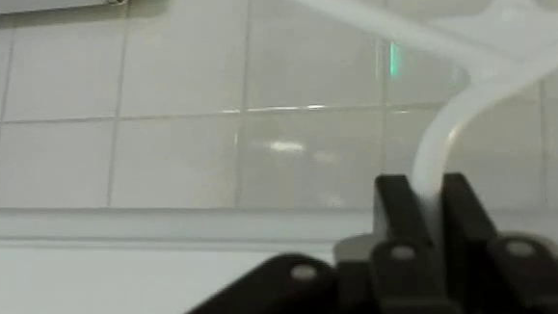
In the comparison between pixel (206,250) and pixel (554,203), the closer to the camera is pixel (206,250).
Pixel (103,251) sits 22.7 cm from the camera.
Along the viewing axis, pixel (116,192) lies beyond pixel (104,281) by 36.0 cm.
